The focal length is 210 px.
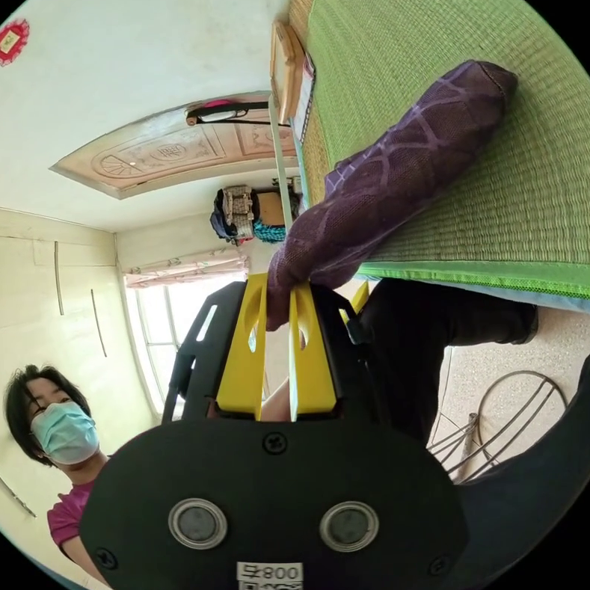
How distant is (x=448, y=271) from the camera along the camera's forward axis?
0.775 ft

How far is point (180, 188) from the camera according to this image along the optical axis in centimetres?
227.9

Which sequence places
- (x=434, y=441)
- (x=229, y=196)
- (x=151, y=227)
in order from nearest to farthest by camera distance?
(x=434, y=441) < (x=229, y=196) < (x=151, y=227)

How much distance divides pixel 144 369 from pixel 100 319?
1.656m

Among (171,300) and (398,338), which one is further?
(171,300)

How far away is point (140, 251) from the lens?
10.787 ft

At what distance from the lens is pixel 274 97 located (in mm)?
873

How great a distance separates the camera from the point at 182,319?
3.916 m

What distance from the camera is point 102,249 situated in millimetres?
2917

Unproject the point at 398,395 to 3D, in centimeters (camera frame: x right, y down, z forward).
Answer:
(19.2, 18.6, 34.2)

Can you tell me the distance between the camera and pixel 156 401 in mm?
4126

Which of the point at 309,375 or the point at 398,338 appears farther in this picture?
the point at 398,338

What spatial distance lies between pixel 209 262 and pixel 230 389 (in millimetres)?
3652

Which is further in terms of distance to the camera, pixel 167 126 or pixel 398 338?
pixel 167 126

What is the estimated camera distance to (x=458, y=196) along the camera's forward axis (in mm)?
193

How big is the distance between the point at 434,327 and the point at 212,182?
2787 millimetres

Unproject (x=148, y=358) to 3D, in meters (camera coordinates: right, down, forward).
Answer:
(-3.330, 1.516, 4.012)

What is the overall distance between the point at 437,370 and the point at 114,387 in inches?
192.92

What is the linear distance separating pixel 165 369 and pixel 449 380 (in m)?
5.065

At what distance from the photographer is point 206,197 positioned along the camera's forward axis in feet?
8.966

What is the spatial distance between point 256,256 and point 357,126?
3.300m

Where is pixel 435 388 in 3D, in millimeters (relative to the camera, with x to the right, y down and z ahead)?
(286, 190, 353)

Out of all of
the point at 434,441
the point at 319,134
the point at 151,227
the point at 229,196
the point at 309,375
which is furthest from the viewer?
the point at 151,227
